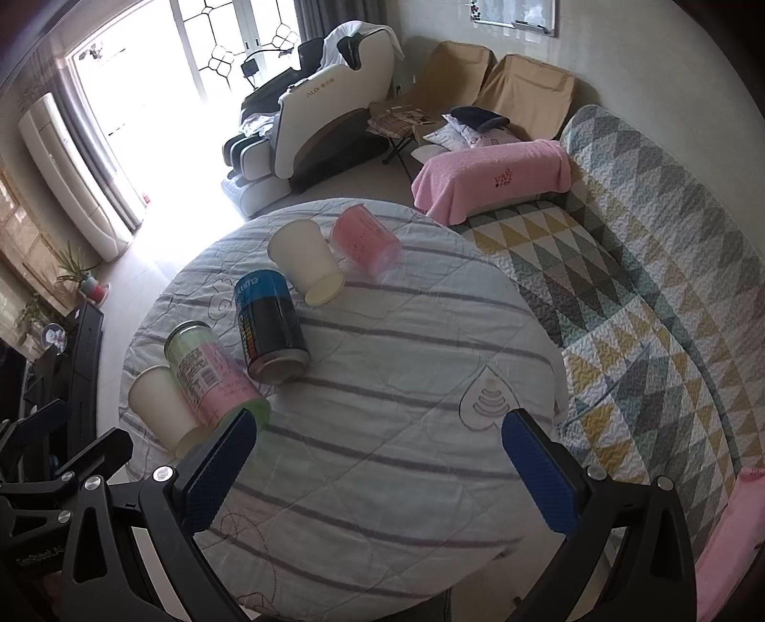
Of the pair the green-and-pink jar and the pink blanket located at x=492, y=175, the one farther out is the pink blanket.
The camera is separated from the pink plastic cup by 32.8cm.
Looking through the camera, the black-and-blue can is about 26.9cm away.
